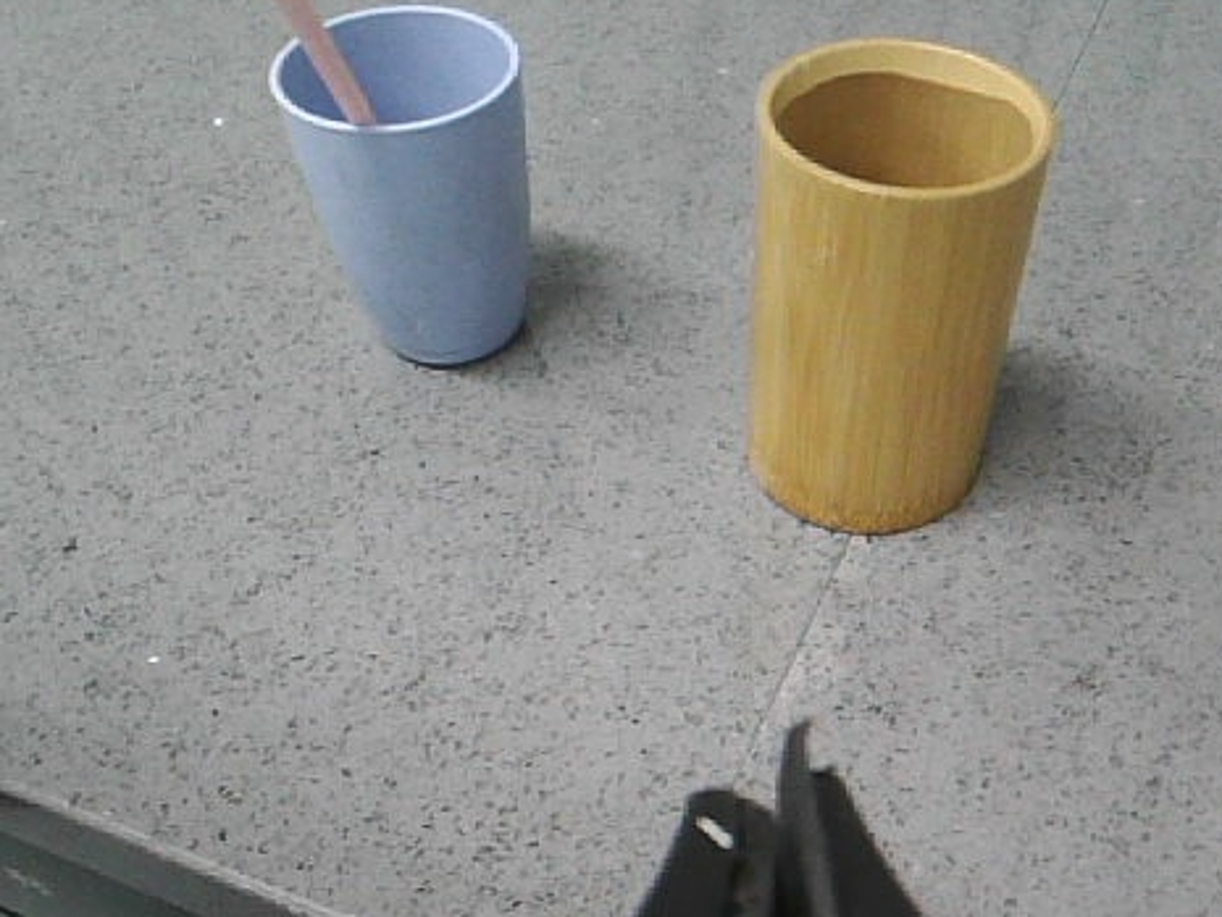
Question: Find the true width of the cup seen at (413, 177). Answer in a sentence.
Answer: It's about 6.9 centimeters across.

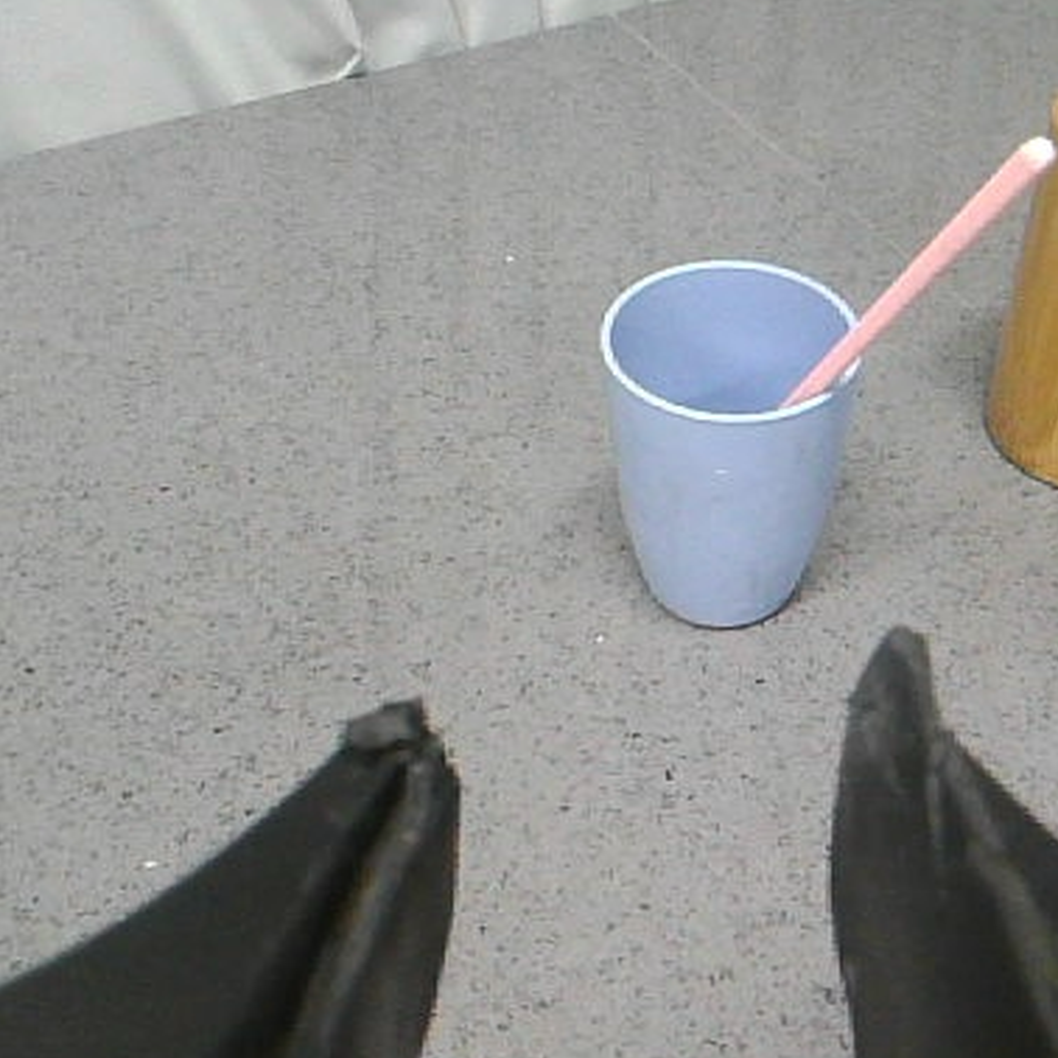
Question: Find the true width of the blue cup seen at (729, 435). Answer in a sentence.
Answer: It's about 7.0 centimeters across.

